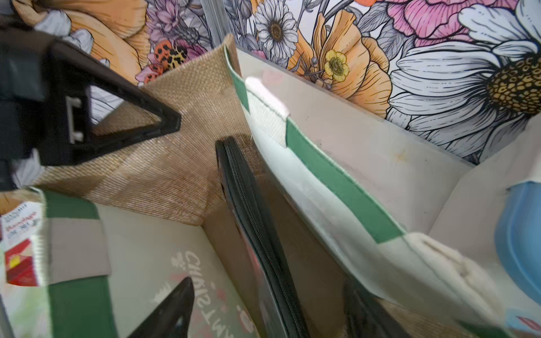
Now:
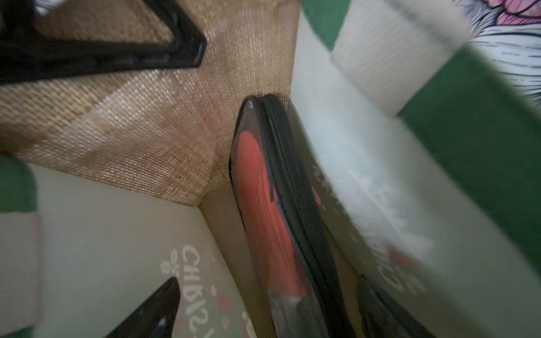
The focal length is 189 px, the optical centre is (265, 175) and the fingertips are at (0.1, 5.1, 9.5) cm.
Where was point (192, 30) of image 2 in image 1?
[171, 113]
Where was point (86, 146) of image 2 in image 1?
[117, 188]
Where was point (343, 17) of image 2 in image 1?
[247, 101]
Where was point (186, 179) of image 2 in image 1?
[187, 204]
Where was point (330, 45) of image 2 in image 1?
[249, 112]
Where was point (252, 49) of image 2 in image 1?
[215, 111]
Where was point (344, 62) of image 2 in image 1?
[256, 121]
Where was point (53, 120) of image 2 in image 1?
[100, 175]
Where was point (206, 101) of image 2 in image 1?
[190, 146]
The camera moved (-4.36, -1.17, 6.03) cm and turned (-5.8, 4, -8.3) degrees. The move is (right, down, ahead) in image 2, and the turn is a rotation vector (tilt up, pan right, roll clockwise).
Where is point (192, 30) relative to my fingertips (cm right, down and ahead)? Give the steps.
In image 1: (171, 113)
Lens distortion: small
Without the rotation = (171, 113) rotated by (5.8, -4, 8.3) degrees = (162, 73)
Disparity in y = 73 - 30 = 43 px
Pixels from centre = 73 - 175 = -102 px
Depth = (focal length * move down - pixels from centre * move ahead) / disparity = (189 * (-1.17) - (-102) * 6.03) / 43 = (-221.13 - (-615.06)) / 43 = 393.93 / 43 = 9.2 cm
Right of the camera ~ -3.6 cm
Down from the camera ~ -6.6 cm
Offset = (right, down, depth) - fingertips = (-3.6, -6.6, 9.2) - (0.1, 5.1, 9.5) = (-3.7, -11.7, -0.3) cm
Is that point where the fingertips would close? no
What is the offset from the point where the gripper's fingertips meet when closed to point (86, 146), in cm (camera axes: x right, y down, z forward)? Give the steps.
In image 1: (117, 188)
Lens distortion: small
Without the rotation = (117, 188) rotated by (5.8, -4, 8.3) degrees = (95, 145)
Disparity in x = 95 - 86 = 9 px, too small to triangulate
Depth by eye ~ 10.5 cm
Right of the camera = (x - centre x) * depth / focal length = (86 - 265) * 10.5 / 189 = -9.9 cm
Down from the camera = (y - centre y) * depth / focal length = (146 - 175) * 10.5 / 189 = -1.6 cm
Offset = (right, down, depth) - fingertips = (-9.9, -1.6, 10.5) - (0.1, 5.1, 9.5) = (-10.0, -6.7, 1.0) cm
Is that point where the fingertips would close? no
